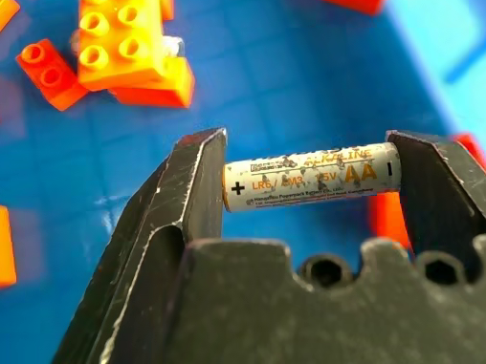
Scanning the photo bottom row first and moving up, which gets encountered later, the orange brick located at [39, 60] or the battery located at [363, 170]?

The orange brick

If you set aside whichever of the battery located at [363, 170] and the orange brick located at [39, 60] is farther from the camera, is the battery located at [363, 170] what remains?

Yes

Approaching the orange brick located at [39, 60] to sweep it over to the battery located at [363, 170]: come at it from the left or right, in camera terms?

Left

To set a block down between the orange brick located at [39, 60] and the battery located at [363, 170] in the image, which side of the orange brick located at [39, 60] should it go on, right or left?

Right

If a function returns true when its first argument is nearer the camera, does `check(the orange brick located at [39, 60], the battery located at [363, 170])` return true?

No

